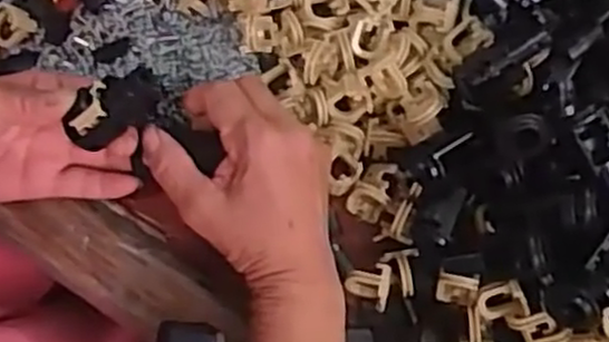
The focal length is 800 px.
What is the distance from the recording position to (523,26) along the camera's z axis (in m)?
0.44

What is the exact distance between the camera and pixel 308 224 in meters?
0.39

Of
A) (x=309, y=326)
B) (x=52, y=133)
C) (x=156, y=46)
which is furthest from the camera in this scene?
(x=156, y=46)

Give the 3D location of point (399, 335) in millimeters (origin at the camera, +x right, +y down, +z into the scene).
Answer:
(52, 91, 441)

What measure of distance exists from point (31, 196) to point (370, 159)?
191mm

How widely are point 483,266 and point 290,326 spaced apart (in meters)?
0.11

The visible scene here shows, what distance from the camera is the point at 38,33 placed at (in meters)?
0.48

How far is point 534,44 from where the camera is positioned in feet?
1.37

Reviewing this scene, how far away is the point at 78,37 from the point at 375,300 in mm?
235

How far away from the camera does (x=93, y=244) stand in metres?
0.43

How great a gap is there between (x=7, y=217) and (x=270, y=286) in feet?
0.51

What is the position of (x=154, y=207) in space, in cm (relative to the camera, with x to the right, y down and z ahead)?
(-8.7, 2.1, 46.2)

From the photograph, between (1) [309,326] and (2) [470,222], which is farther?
(2) [470,222]

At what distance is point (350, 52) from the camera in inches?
17.75

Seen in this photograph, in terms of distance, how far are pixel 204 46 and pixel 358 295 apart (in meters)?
0.17

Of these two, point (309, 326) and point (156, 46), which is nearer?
point (309, 326)

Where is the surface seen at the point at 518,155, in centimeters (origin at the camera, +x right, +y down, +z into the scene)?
(11.1, -0.8, 42.0)

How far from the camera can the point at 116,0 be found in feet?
1.59

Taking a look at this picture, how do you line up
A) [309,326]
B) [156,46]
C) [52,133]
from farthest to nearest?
1. [156,46]
2. [52,133]
3. [309,326]

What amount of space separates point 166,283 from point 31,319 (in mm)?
106

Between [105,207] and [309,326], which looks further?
[105,207]

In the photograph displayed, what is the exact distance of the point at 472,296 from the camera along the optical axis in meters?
0.43

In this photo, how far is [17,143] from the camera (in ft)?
1.40
